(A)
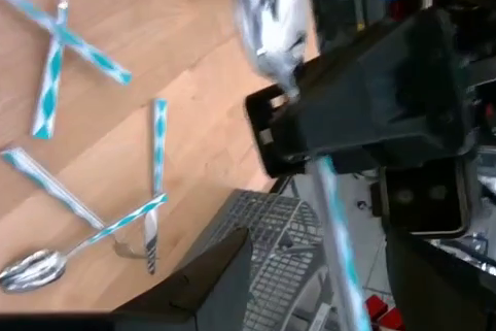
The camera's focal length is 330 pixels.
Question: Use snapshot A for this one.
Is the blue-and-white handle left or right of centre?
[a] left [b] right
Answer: b

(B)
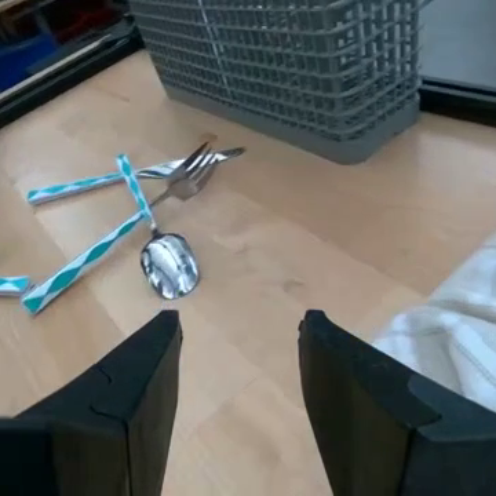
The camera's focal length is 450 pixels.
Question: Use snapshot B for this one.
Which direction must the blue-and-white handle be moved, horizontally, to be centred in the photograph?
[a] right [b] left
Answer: a

